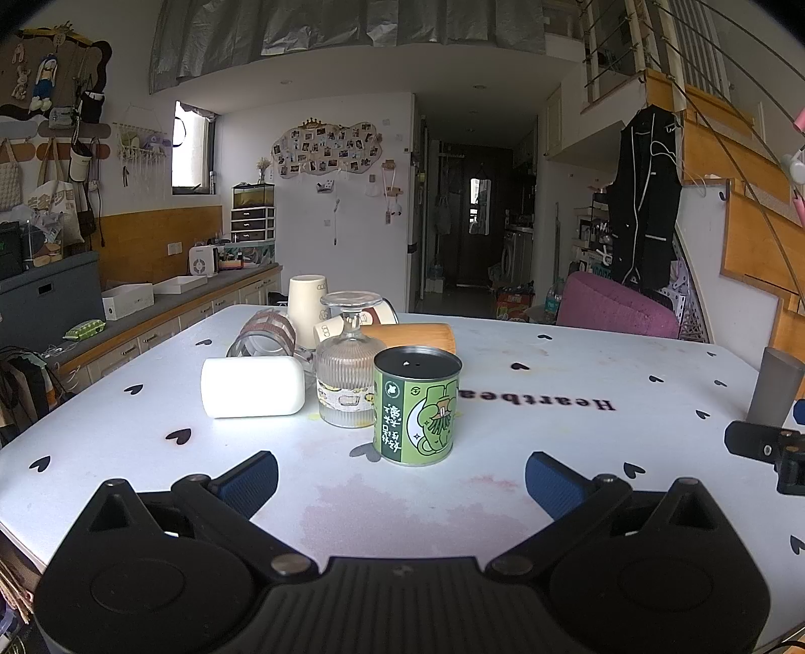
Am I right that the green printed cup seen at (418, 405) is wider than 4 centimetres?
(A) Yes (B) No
A
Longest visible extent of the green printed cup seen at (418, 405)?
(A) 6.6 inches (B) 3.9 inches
B
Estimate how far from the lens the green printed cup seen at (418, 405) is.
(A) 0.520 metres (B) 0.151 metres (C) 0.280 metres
C
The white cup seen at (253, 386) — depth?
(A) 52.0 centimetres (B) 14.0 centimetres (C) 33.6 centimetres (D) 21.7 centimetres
C
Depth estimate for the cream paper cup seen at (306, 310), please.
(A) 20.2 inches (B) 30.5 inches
A
